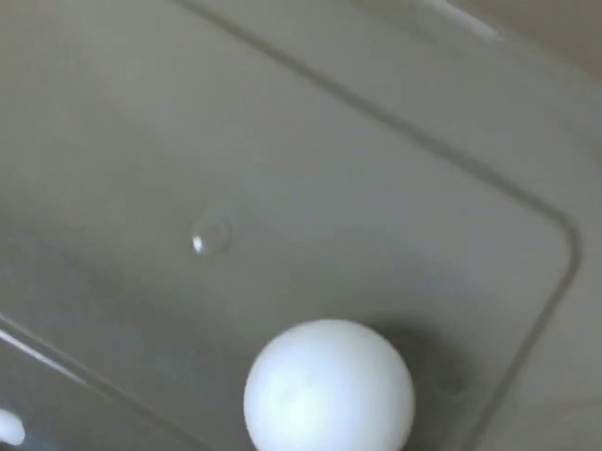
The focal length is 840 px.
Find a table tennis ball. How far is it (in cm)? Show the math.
Position in the image: (327, 396)
Edge pixels: (244, 404), (413, 404)
Span in the image = 413 - 244 = 169 px
Physical span ~ 3.8 cm
Distance from the camera = focal length * physical span / span in the image = 840 * 3.8 / 169 = 18.9 cm
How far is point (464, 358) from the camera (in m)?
0.216
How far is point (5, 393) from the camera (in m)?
0.220
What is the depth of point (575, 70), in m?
0.218
